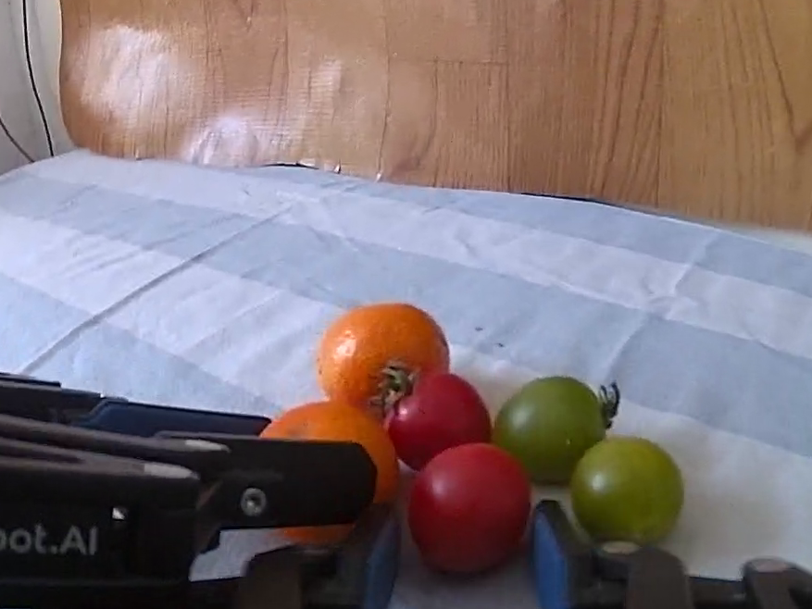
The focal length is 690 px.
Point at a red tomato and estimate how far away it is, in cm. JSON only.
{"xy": [468, 499], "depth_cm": 15.0}
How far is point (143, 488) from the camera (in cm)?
8.3
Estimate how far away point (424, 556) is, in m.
0.157
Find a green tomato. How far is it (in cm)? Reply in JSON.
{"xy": [628, 482], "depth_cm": 15.7}
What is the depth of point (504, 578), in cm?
15.9
